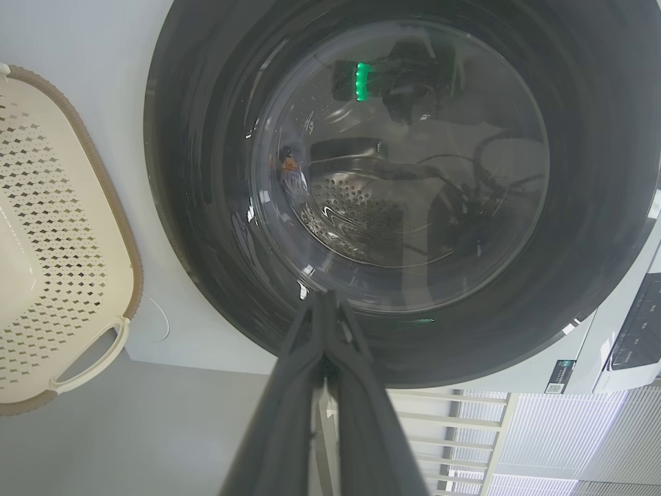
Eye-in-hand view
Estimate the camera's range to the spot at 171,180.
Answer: about 341 mm
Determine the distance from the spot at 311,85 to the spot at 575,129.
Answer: about 238 mm
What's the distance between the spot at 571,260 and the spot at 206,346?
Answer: about 479 mm
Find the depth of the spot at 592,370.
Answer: about 383 mm
